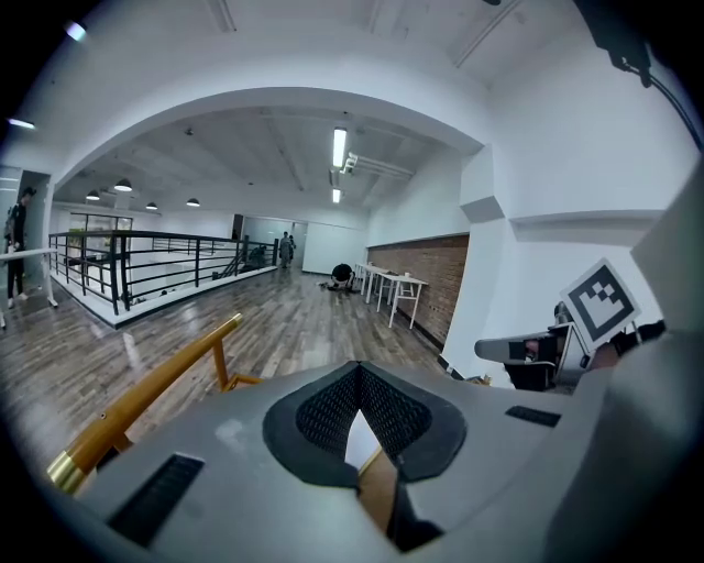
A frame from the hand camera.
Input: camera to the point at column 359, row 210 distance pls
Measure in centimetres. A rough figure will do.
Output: Depth: 548 cm.
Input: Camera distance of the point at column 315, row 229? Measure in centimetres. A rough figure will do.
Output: It's roughly 531 cm from the lens.
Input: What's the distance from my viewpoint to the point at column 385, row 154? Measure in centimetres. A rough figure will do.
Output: Somewhere near 274 cm.
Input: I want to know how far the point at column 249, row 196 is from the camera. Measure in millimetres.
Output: Roughly 4668 mm from the viewpoint.
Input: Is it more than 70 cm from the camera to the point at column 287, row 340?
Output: Yes
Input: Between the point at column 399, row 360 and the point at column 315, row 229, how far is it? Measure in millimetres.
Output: Close to 4837 mm.
